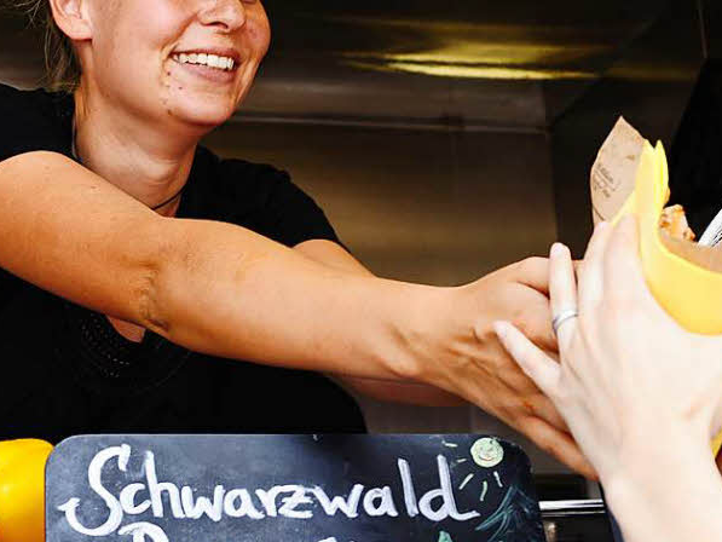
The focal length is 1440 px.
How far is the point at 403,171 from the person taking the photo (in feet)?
14.4

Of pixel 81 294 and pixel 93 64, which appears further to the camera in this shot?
pixel 93 64

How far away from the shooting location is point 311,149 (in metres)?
4.34

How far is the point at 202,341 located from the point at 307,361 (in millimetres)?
116

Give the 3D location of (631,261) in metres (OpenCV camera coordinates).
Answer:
(0.16, -0.01, 0.85)

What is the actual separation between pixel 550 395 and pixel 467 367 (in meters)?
0.16

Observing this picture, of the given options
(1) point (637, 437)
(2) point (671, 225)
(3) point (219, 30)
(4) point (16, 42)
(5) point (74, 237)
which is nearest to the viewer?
(1) point (637, 437)

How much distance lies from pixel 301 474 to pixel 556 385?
34 cm

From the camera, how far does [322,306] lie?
1.13 metres

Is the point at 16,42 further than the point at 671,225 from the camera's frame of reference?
Yes

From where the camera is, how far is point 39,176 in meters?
1.38

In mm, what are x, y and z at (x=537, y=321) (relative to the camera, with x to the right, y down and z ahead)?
(118, 34, 968)

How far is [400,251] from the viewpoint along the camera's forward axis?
431 centimetres

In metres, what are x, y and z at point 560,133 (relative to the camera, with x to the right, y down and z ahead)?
(0.62, -0.43, 4.48)

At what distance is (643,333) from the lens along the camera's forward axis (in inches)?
32.5

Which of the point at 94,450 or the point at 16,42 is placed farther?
the point at 16,42

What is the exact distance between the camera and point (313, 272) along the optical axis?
3.78 ft

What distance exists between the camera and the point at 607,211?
94 centimetres

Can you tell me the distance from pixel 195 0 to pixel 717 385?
1.00 m

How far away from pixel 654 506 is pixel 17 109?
91cm

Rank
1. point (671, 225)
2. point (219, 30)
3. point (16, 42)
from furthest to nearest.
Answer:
point (16, 42)
point (219, 30)
point (671, 225)

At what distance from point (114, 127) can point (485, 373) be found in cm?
79

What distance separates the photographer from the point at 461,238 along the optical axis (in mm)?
4354
